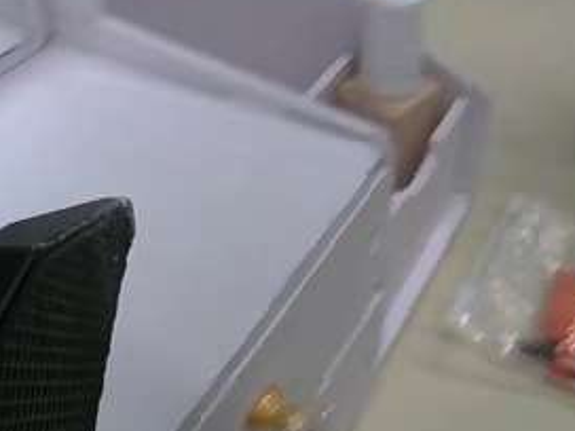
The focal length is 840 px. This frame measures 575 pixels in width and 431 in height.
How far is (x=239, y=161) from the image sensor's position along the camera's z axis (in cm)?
24.0

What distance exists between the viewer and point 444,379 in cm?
32.9

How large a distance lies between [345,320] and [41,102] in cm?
11.5

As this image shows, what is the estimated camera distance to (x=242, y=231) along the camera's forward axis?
0.720 feet

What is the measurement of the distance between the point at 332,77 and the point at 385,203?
0.349 feet

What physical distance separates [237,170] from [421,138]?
0.128 meters

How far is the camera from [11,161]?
0.244 meters

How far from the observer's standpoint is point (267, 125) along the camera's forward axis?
25.1 cm

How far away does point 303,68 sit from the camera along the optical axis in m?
0.373

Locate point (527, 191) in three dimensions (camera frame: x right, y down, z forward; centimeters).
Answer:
(11.6, -1.2, 40.0)

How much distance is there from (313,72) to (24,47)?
0.463 feet

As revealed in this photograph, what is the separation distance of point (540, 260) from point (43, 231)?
31.5 cm

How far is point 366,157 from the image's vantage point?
0.785ft

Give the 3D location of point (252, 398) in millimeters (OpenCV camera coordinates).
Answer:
(-8, 42, 198)

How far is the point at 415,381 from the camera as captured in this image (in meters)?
0.329

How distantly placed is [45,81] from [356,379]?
141 mm

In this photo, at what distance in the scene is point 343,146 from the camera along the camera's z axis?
0.798ft

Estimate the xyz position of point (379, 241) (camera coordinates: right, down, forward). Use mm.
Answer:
(28, 8, 258)
